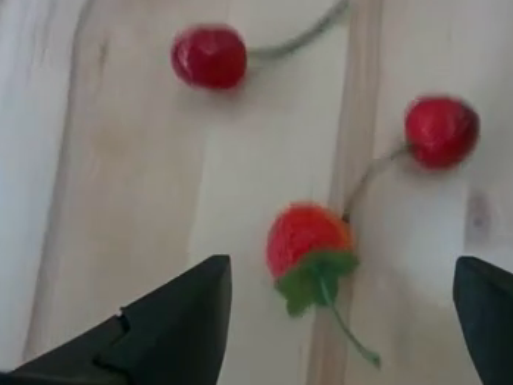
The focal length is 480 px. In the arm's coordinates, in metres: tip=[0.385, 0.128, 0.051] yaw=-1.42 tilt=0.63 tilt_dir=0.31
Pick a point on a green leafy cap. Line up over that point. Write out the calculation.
Green leafy cap: pixel (315, 281)
Where the gripper would land: (349, 289)
Gap right in the picture ~ -0.010 m
Gap up in the picture ~ 0.002 m
Picture right, in the arm's axes = (cos(yaw), sin(yaw)) = (cos(-1.42), sin(-1.42)) = (0.150, -0.989)
Picture up, in the arm's axes = (-sin(yaw), cos(yaw)) = (0.989, 0.150)
Move = gap right * picture right + gap up * picture up = -0.010 * (0.150, -0.989) + 0.002 * (0.989, 0.150) = (0.000, 0.010) m
New position = tip + move = (0.385, 0.128) + (0.000, 0.010) = (0.385, 0.138) m
Distance to move = sqrt(0.000**2 + 0.010**2) = 0.010 m
Already lined up (within 0.02 m)? 0.010 < 0.02, so yes
